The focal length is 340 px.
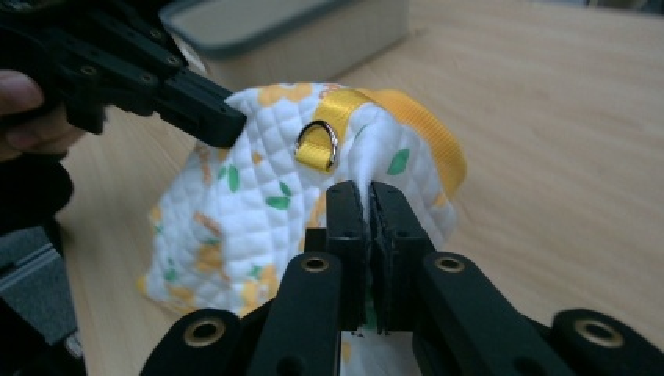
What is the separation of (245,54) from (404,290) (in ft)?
0.950

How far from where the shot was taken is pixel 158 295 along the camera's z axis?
21.4 centimetres

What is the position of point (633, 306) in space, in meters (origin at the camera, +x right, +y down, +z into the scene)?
(0.159, 0.062, 0.178)

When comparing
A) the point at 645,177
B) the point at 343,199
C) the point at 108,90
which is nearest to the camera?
the point at 343,199

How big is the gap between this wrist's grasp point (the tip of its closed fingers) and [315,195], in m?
0.031

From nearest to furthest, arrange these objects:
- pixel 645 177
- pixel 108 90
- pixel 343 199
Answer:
1. pixel 343 199
2. pixel 108 90
3. pixel 645 177

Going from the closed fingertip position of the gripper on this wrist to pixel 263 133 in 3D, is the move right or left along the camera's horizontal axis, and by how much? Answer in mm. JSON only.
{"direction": "left", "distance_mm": 41}

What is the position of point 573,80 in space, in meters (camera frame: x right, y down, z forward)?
(0.226, -0.100, 0.315)

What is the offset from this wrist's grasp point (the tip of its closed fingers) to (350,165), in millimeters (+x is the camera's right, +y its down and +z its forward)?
(-3, -14, 2)

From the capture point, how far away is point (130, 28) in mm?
179

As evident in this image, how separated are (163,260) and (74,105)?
3.82 inches

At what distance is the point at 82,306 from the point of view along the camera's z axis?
24.0 cm

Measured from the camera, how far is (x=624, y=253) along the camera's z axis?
0.198 meters

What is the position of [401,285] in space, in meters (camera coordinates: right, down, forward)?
(0.015, 0.021, 0.074)

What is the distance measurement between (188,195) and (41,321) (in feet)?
3.561

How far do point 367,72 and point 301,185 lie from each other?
28.4 cm

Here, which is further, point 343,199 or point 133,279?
point 133,279

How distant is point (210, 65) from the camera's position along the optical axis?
0.322 metres

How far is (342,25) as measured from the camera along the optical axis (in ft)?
1.166

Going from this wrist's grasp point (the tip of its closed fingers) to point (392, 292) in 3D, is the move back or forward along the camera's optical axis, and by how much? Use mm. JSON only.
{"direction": "back", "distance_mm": 38}

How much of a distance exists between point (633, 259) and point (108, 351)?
32.1cm

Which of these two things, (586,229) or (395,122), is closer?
(395,122)

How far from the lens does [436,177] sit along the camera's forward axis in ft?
0.465

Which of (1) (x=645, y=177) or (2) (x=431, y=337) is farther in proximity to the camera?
(1) (x=645, y=177)

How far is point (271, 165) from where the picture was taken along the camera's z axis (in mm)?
161

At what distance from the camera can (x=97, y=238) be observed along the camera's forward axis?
285 mm

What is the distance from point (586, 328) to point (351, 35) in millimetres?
369
